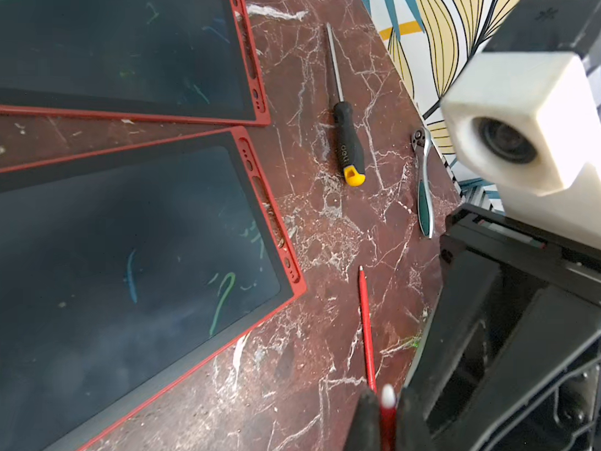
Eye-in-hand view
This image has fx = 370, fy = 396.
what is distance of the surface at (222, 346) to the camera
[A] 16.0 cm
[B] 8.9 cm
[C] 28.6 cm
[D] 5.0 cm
C
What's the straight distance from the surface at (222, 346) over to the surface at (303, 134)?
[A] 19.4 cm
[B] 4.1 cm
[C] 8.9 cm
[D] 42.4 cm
A
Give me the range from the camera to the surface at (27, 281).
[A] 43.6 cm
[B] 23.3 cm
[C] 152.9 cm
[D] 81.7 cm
B
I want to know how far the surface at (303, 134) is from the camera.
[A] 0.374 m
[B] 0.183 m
A
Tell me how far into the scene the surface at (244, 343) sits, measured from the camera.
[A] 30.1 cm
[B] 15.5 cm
A
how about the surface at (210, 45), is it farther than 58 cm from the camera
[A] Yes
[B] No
B
